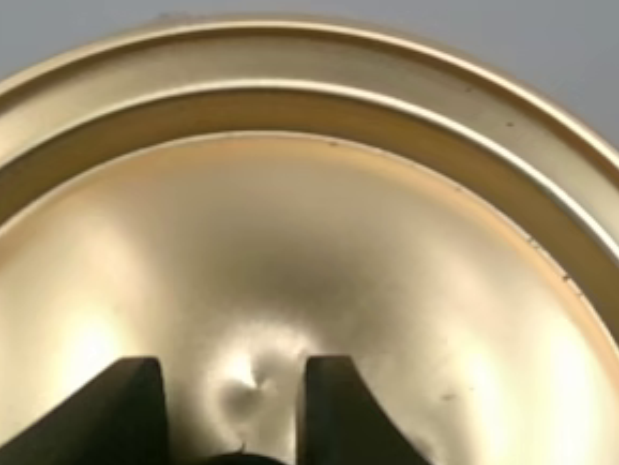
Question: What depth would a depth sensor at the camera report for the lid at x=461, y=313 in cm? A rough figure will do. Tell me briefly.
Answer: About 14cm from the camera.

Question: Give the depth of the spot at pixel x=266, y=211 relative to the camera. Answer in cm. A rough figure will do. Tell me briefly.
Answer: It's about 15cm away.

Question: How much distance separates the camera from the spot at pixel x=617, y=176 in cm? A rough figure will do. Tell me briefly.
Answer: About 14cm from the camera.

